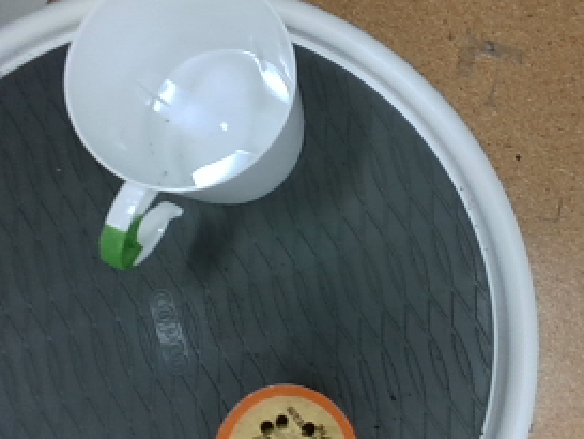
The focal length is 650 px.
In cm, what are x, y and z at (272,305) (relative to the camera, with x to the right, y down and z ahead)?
(-0.8, 3.6, 27.7)

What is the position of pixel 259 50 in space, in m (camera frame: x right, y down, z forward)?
(-0.012, -0.066, 0.256)

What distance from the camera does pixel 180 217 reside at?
285 millimetres

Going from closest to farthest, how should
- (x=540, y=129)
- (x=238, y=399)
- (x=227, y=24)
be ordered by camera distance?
1. (x=227, y=24)
2. (x=238, y=399)
3. (x=540, y=129)

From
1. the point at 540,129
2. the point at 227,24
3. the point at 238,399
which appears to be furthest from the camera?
the point at 540,129

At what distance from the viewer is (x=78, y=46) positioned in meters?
0.211

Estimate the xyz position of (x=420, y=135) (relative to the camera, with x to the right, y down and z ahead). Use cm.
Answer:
(5.5, -3.6, 27.8)

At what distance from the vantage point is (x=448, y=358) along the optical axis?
10.50 inches

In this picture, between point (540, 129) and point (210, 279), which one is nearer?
point (210, 279)

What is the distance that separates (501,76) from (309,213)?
24.4cm

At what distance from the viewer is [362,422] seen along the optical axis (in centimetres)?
26.7

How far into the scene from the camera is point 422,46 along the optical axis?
18.19 inches

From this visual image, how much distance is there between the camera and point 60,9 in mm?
288

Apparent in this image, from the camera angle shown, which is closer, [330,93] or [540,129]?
[330,93]

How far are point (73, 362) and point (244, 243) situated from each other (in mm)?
88

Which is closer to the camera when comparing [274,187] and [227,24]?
[227,24]

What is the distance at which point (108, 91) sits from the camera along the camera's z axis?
0.231 metres

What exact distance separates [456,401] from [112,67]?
18.3 cm

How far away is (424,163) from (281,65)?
7.5cm

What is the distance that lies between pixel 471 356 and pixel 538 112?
0.245 meters

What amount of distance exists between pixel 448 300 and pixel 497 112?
0.226 m

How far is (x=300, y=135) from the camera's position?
0.860 feet

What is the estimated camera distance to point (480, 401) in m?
0.263
